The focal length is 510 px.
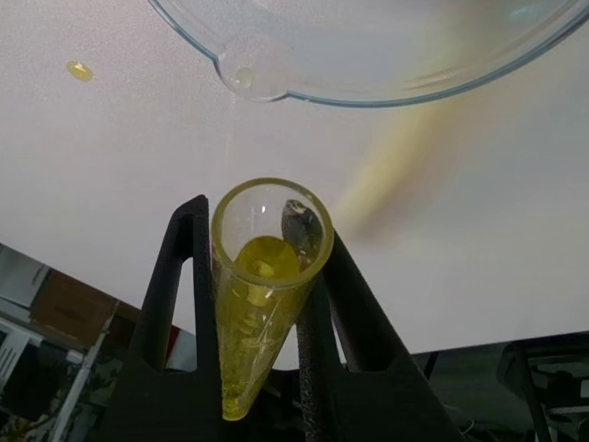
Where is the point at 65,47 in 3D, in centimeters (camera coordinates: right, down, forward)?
(-8.8, -6.7, 18.6)

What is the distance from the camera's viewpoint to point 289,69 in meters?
0.120

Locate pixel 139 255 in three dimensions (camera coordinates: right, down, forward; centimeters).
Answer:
(-10.9, 2.4, 34.8)

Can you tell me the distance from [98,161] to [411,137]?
157mm

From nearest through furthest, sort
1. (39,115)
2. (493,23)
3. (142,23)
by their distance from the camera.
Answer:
(493,23), (142,23), (39,115)

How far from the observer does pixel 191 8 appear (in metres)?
0.110

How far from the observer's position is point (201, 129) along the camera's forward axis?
209 millimetres

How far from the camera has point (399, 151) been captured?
19.1 centimetres

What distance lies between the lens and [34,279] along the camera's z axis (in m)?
2.394

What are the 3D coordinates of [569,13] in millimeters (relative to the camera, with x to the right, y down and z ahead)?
(45, -34, 94)

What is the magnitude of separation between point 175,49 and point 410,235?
0.129 m

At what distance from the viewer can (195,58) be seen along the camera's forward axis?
175mm

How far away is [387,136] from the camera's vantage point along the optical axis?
7.34 inches

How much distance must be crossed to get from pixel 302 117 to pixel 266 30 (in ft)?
0.231

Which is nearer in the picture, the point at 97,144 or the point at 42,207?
the point at 97,144

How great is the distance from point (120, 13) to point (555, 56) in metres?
0.130

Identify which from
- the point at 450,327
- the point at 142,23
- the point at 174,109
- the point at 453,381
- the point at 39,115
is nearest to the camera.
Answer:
the point at 142,23

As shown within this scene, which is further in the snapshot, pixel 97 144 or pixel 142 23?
pixel 97 144

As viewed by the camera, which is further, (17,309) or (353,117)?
(17,309)

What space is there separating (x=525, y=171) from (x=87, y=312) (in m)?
2.361

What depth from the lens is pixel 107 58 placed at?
185 mm

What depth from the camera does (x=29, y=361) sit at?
2462mm

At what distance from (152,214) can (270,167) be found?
10.0cm
